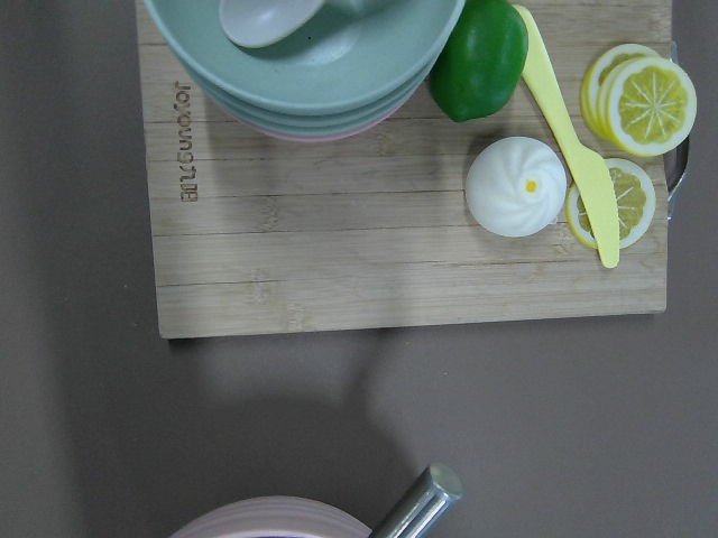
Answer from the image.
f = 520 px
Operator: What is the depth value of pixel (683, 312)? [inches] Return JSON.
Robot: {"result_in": 14.2}
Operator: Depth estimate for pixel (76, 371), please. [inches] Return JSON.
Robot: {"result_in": 13.2}
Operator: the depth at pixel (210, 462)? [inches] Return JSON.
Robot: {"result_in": 13.7}
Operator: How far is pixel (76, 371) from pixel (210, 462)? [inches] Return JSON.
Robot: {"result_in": 4.1}
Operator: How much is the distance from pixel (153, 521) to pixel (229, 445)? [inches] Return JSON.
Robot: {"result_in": 2.9}
